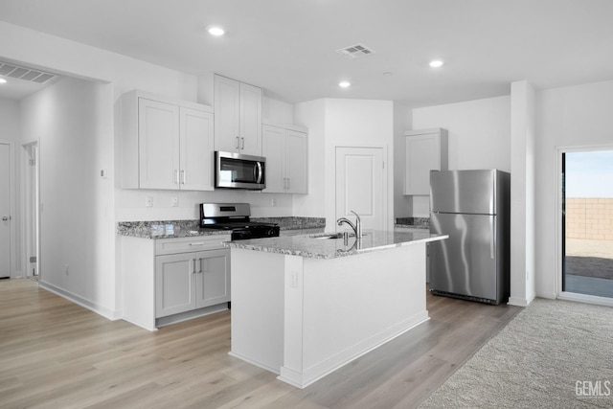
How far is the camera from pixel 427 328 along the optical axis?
148 inches

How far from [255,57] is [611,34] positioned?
3097 millimetres

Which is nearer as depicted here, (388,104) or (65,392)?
(65,392)

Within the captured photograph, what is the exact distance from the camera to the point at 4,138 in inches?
231

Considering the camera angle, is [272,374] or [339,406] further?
[272,374]

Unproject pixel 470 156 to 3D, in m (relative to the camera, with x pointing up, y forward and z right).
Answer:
(0.67, 5.63, 2.28)

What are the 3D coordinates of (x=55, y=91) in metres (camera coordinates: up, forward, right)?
(1.41, 5.07, -3.15)

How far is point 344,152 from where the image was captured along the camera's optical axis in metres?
5.57

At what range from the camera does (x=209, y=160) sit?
175 inches

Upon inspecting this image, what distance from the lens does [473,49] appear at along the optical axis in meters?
3.72

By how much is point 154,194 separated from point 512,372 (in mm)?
3585

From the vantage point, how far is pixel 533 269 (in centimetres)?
500

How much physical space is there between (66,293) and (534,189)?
19.2 ft

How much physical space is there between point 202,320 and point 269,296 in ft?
4.74

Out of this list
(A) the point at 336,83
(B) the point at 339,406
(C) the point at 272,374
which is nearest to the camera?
(B) the point at 339,406

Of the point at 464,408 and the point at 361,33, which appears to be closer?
the point at 464,408

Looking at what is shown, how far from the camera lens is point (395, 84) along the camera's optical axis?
4.86m

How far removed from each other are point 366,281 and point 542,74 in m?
3.17

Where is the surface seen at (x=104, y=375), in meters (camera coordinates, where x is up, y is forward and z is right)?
(-1.15, 2.71, -1.35)

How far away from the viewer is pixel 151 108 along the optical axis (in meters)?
3.93

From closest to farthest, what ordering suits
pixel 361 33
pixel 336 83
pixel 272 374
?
pixel 272 374, pixel 361 33, pixel 336 83

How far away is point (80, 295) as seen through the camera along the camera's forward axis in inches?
178

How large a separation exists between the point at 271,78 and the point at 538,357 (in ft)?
12.3
